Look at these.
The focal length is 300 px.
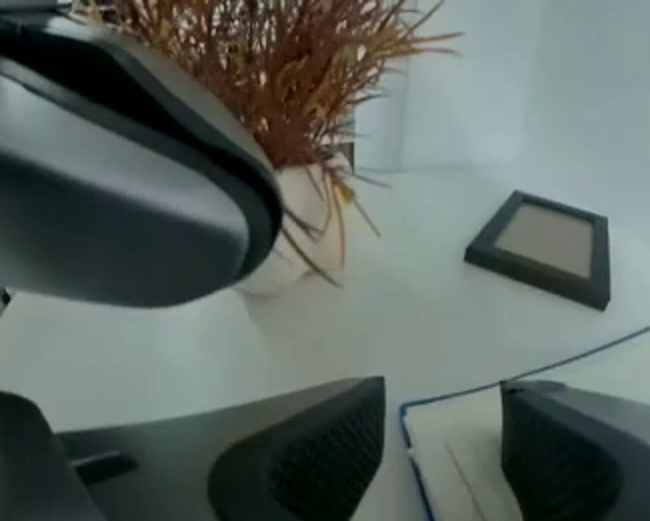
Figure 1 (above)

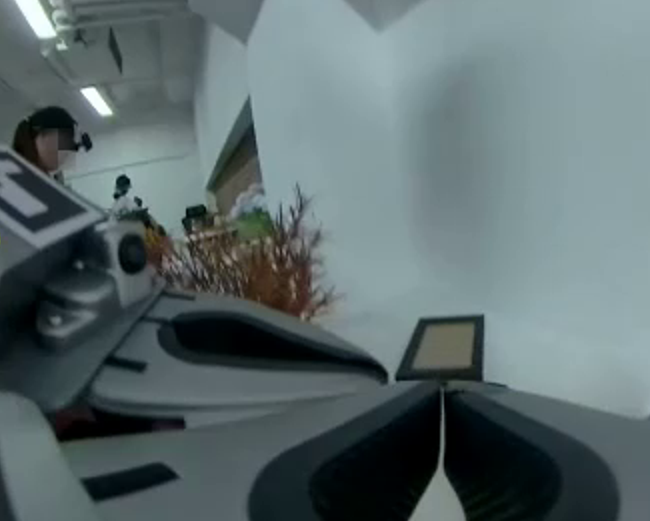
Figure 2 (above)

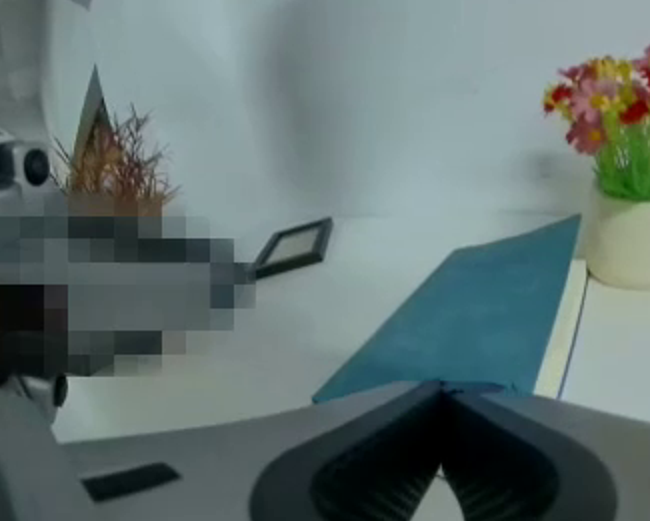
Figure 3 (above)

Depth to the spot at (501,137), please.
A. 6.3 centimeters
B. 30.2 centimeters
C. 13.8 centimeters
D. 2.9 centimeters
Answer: B.
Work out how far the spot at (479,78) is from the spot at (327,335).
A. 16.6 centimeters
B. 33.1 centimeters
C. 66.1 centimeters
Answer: B.
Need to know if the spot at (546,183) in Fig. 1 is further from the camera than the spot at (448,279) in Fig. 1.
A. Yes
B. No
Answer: A.
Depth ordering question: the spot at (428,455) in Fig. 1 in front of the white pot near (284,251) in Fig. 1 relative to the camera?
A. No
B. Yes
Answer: B.
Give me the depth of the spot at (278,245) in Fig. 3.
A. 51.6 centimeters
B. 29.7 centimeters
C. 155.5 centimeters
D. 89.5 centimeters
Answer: A.
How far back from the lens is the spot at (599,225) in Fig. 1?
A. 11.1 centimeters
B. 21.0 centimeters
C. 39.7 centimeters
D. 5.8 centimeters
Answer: B.
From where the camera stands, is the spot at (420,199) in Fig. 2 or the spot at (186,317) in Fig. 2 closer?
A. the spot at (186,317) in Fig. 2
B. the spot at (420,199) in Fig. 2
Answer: A.
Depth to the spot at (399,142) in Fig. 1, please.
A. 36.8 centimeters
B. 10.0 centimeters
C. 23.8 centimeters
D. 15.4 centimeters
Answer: A.
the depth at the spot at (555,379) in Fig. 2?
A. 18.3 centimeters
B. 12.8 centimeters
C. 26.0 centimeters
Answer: C.
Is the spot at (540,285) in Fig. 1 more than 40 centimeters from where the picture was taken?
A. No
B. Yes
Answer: A.
